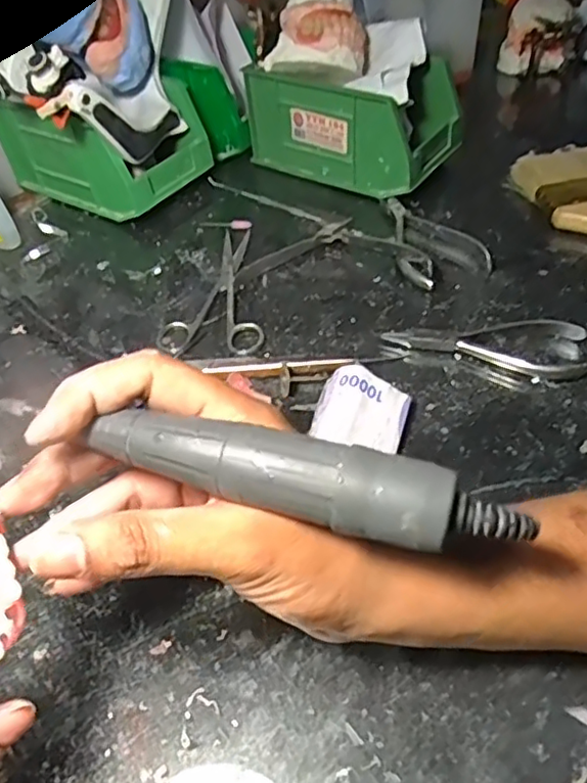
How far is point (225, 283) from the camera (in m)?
0.46
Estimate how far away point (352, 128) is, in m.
0.52
